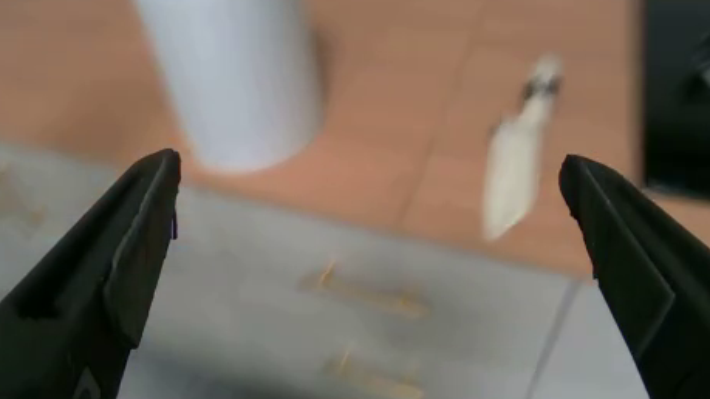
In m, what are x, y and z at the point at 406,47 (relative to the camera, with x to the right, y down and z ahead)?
(0.068, -0.204, 0.673)

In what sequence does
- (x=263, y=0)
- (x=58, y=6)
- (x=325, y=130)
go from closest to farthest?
(x=263, y=0) < (x=325, y=130) < (x=58, y=6)

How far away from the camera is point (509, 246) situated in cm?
45.4

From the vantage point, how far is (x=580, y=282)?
490mm

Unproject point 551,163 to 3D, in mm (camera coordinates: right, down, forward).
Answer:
(196, -36, 512)

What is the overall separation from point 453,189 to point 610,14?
40.0 centimetres

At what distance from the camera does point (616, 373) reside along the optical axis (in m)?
0.614

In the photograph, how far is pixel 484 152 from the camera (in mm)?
531

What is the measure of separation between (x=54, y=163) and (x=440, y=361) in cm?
58.5

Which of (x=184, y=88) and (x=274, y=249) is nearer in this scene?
(x=184, y=88)

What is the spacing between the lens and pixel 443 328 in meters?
0.657

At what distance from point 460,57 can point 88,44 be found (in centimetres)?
56.4

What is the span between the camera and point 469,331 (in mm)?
645

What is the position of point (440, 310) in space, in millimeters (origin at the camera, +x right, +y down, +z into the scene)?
(102, 134, 621)

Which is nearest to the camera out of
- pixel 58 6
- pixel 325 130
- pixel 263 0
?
pixel 263 0

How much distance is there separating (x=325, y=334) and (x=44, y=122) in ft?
1.647

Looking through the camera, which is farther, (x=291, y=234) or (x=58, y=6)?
(x=58, y=6)

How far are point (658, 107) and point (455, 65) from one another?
229 mm

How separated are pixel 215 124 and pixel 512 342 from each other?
1.437ft

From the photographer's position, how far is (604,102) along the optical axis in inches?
22.42

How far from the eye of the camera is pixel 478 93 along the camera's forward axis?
0.598 m

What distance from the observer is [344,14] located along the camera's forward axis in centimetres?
74.3

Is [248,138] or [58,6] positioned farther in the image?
[58,6]
